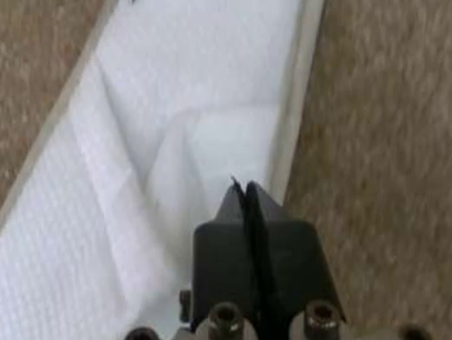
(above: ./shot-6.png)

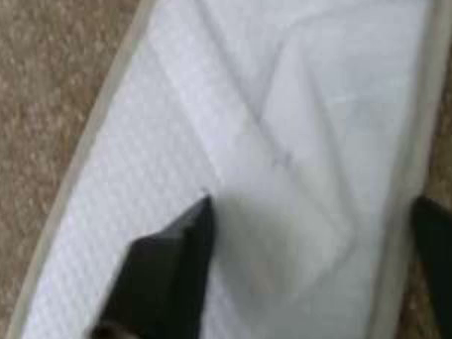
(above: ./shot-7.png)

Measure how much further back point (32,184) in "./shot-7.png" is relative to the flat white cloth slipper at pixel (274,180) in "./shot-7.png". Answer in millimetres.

45

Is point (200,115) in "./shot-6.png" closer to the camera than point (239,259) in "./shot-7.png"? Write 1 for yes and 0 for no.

0

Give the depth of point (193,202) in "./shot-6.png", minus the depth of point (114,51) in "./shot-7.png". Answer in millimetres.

-28

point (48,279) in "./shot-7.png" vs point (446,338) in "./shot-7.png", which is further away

point (48,279) in "./shot-7.png"

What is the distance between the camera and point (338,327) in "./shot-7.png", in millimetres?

127

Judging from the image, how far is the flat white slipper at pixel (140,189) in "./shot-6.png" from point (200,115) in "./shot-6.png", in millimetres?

31

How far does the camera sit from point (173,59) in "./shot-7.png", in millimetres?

162

